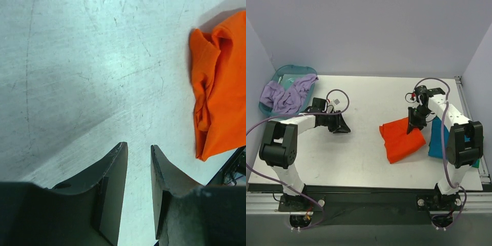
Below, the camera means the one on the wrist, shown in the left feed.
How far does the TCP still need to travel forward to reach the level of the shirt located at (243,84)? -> ~0.136 metres
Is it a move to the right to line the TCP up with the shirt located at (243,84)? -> Yes
